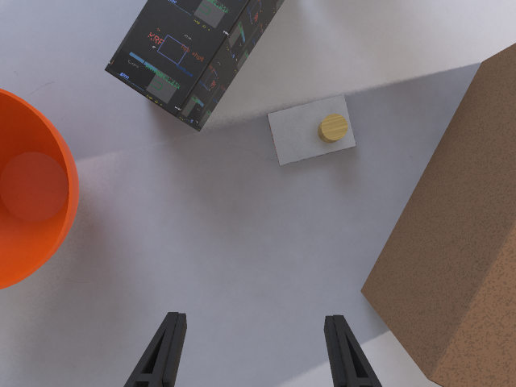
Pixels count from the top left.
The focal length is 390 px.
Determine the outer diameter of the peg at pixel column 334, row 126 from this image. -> approximately 2.0 cm
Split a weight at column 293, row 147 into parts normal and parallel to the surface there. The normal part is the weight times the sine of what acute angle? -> approximately 90 degrees
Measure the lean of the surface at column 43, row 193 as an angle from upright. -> approximately 90 degrees
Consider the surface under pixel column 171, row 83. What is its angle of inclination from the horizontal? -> approximately 0 degrees
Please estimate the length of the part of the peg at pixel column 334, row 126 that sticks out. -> approximately 2.5 cm
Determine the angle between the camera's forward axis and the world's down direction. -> approximately 3 degrees
